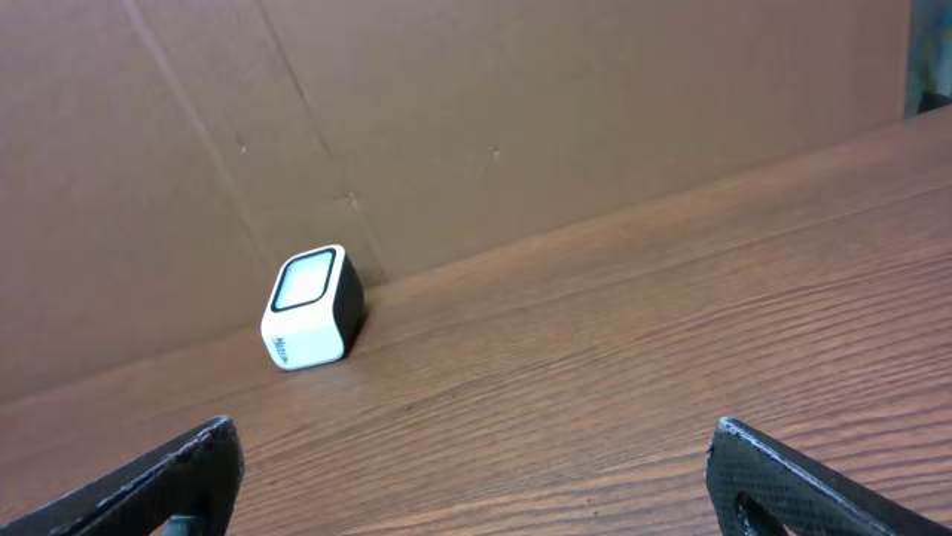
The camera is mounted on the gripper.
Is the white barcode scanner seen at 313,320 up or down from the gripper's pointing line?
down
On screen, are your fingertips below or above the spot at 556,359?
below
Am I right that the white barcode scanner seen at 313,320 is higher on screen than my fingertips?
yes
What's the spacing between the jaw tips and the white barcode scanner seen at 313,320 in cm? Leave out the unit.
43.7
